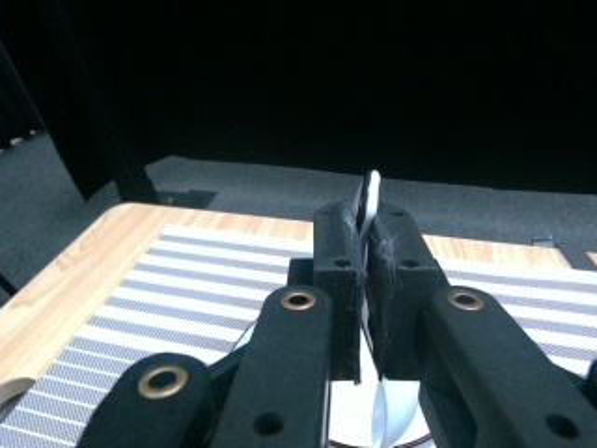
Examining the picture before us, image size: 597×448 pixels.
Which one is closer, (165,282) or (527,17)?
(165,282)

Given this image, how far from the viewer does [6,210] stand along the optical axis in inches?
64.95

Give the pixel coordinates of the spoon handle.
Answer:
(372,187)

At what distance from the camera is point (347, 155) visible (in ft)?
4.369

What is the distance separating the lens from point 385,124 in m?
1.230

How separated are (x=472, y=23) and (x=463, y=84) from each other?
0.159 meters

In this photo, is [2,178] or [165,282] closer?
[165,282]

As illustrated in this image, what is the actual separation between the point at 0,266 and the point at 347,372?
5.353 ft

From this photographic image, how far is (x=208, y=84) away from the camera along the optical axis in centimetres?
126.6

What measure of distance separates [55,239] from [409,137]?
1.262 m

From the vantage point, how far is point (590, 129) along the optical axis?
111.8 centimetres

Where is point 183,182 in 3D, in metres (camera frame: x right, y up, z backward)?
(-0.421, 0.155, -1.524)

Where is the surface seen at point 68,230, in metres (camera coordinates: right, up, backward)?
(-0.826, -0.024, -1.500)

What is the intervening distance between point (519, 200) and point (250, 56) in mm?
990

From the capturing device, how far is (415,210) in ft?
4.410

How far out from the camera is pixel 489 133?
1182mm

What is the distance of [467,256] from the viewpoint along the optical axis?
0.374 m

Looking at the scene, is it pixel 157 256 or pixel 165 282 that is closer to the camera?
pixel 165 282
